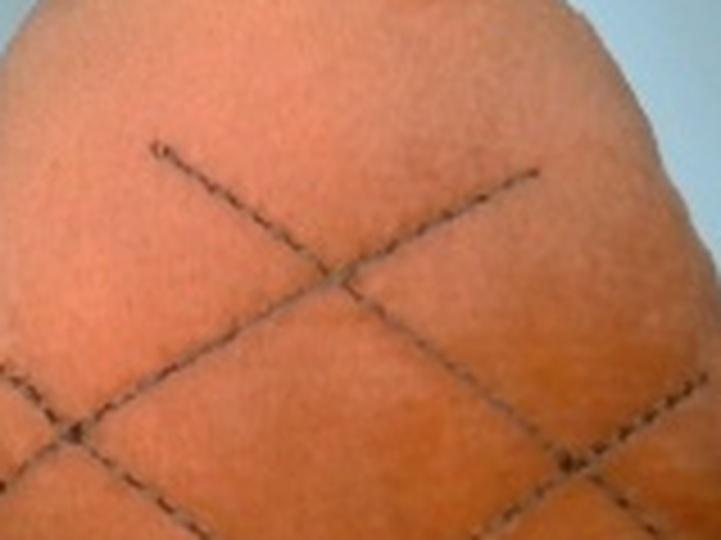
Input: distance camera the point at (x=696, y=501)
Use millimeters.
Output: 74 mm.
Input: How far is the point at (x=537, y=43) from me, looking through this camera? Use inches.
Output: 3.0 in.
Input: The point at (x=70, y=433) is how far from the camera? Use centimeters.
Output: 6.4 cm.
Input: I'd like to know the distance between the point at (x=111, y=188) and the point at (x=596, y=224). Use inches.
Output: 1.3 in.
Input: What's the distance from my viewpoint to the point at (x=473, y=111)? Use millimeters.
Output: 72 mm.
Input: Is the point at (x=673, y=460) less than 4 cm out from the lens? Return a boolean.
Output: False
